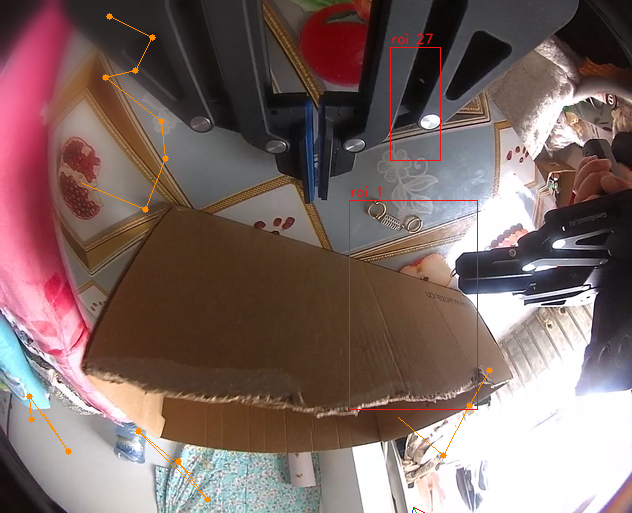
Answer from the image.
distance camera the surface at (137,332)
0.066 m
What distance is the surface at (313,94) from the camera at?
0.107 m
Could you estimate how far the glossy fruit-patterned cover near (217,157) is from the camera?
0.121 m
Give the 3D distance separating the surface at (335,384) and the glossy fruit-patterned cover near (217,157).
0.129 m
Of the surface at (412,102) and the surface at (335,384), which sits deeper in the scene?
the surface at (335,384)
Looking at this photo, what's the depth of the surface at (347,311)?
0.129 m
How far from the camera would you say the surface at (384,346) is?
0.119 m
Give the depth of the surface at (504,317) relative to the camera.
1.391 m
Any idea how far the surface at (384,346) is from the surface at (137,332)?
0.115 m
